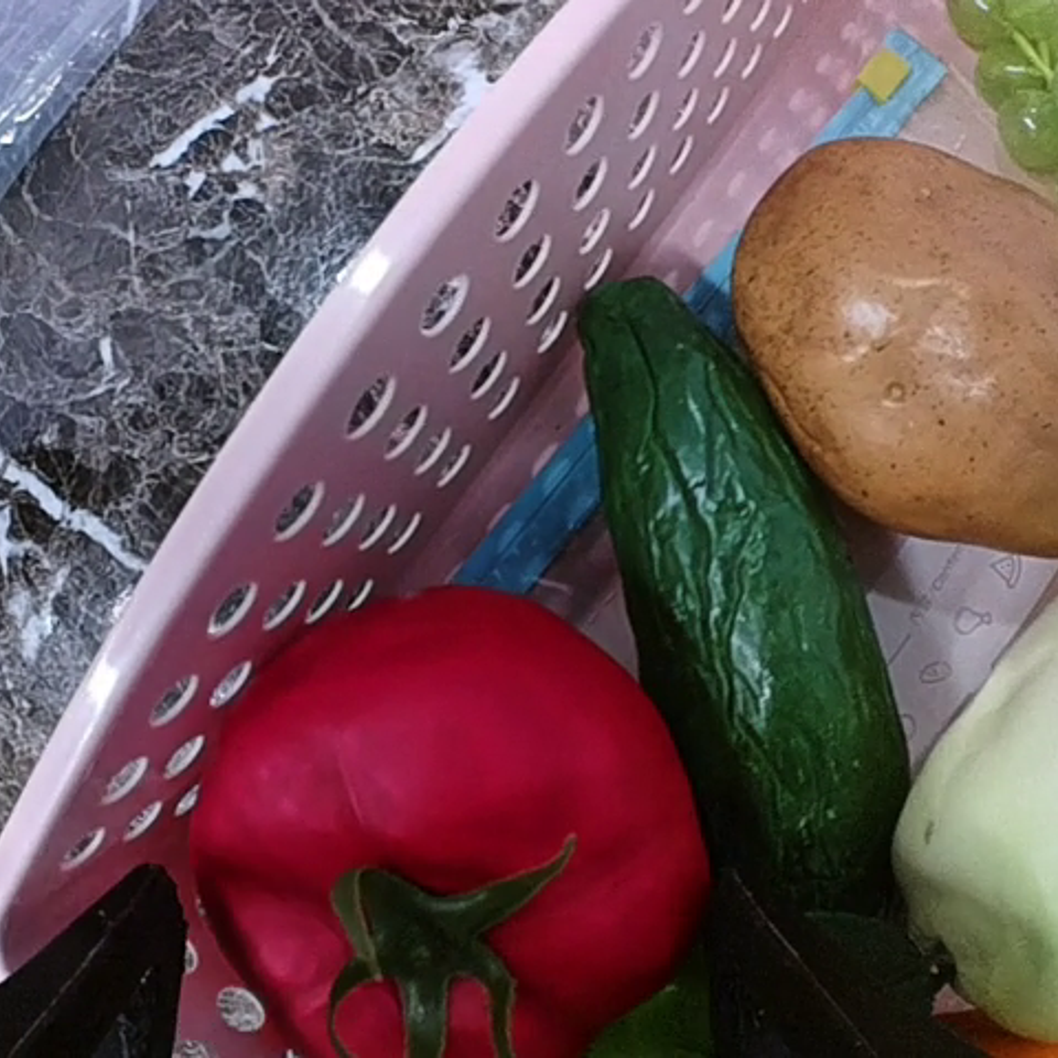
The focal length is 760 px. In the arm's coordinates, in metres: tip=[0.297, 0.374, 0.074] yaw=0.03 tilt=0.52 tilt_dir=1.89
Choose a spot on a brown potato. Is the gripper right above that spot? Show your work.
Brown potato: pixel (955, 347)
Where the gripper would land: (445, 914)
Offset right in the picture ~ 0.073 m
Offset up in the picture ~ 0.078 m
Picture right, in the arm's axes = (cos(yaw), sin(yaw)) = (cos(0.03), sin(0.03)) = (1.000, 0.030)
Picture up, in the arm's axes = (-sin(yaw), cos(yaw)) = (-0.030, 1.000)
Move = offset right * picture right + offset up * picture up = 0.073 * (1.000, 0.030) + 0.078 * (-0.030, 1.000) = (0.071, 0.080) m
Target = tip + move = (0.297, 0.374) + (0.071, 0.080) = (0.368, 0.454) m
Length of the move = sqrt(0.071**2 + 0.080**2) = 0.107 m
Lined up (within 0.02 m)? 0.107 >= 0.02, so no
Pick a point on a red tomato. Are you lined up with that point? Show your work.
Red tomato: pixel (441, 737)
Where the gripper would land: (445, 914)
Offset right in the picture ~ 0.002 m
Offset up in the picture ~ 0.028 m
Picture right, in the arm's axes = (cos(yaw), sin(yaw)) = (cos(0.03), sin(0.03)) = (1.000, 0.030)
Picture up, in the arm's axes = (-sin(yaw), cos(yaw)) = (-0.030, 1.000)
Move = offset right * picture right + offset up * picture up = 0.002 * (1.000, 0.030) + 0.028 * (-0.030, 1.000) = (0.001, 0.028) m
Target = tip + move = (0.297, 0.374) + (0.001, 0.028) = (0.298, 0.402) m
Length of the move = sqrt(0.001**2 + 0.028**2) = 0.028 m
Lined up (within 0.02 m)? 0.028 >= 0.02, so no
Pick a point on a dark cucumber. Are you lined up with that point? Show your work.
Dark cucumber: pixel (763, 673)
Where the gripper would land: (445, 914)
Offset right in the picture ~ 0.047 m
Offset up in the picture ~ 0.031 m
Picture right, in the arm's axes = (cos(yaw), sin(yaw)) = (cos(0.03), sin(0.03)) = (1.000, 0.030)
Picture up, in the arm's axes = (-sin(yaw), cos(yaw)) = (-0.030, 1.000)
Move = offset right * picture right + offset up * picture up = 0.047 * (1.000, 0.030) + 0.031 * (-0.030, 1.000) = (0.046, 0.032) m
Target = tip + move = (0.297, 0.374) + (0.046, 0.032) = (0.343, 0.406) m
Length of the move = sqrt(0.046**2 + 0.032**2) = 0.056 m
Lined up (within 0.02 m)? 0.056 >= 0.02, so no
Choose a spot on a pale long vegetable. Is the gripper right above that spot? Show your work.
Pale long vegetable: pixel (1032, 827)
Where the gripper would land: (445, 914)
Offset right in the picture ~ 0.078 m
Offset up in the picture ~ 0.013 m
Picture right, in the arm's axes = (cos(yaw), sin(yaw)) = (cos(0.03), sin(0.03)) = (1.000, 0.030)
Picture up, in the arm's axes = (-sin(yaw), cos(yaw)) = (-0.030, 1.000)
Move = offset right * picture right + offset up * picture up = 0.078 * (1.000, 0.030) + 0.013 * (-0.030, 1.000) = (0.078, 0.015) m
Target = tip + move = (0.297, 0.374) + (0.078, 0.015) = (0.375, 0.389) m
Length of the move = sqrt(0.078**2 + 0.015**2) = 0.079 m
Lined up (within 0.02 m)? 0.079 >= 0.02, so no
